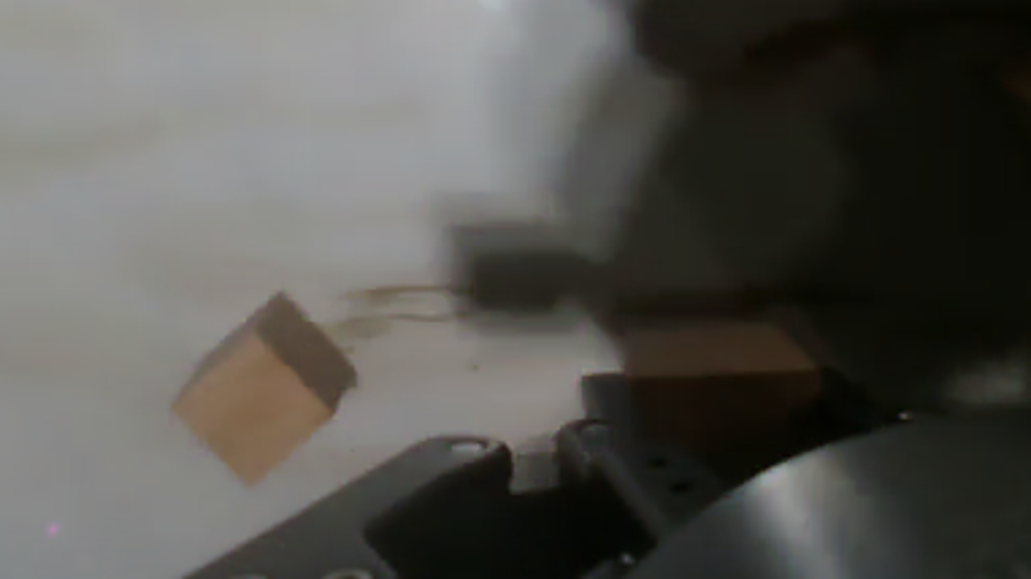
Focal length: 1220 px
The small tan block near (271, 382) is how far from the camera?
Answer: Around 30.5 cm
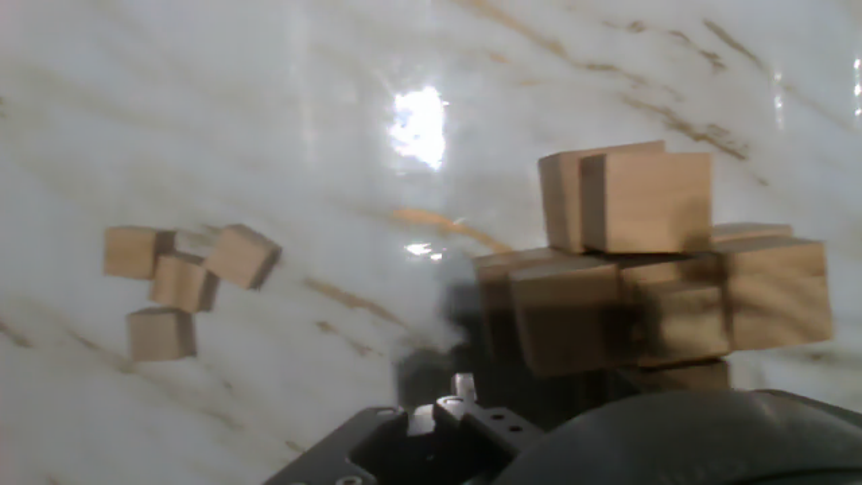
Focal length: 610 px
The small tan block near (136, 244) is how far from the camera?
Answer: Around 36.7 cm
